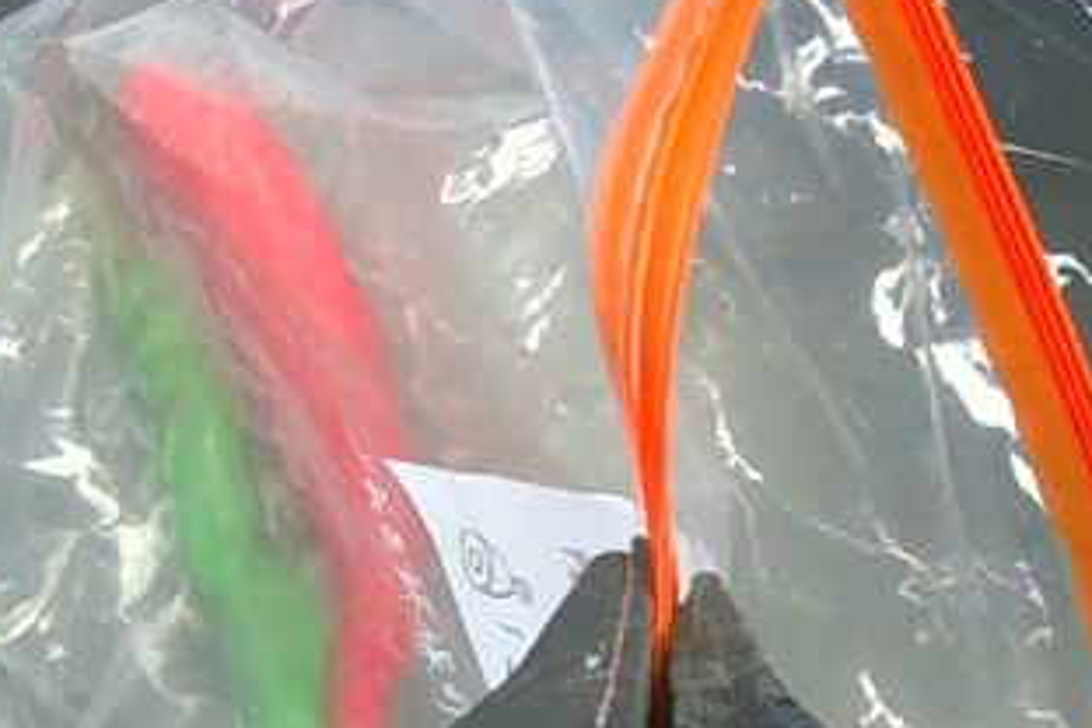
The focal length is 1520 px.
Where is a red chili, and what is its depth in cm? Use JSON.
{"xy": [229, 187], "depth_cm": 32.8}
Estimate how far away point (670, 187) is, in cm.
14.8
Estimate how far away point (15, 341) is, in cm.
32.2
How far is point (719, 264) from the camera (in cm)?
36.6
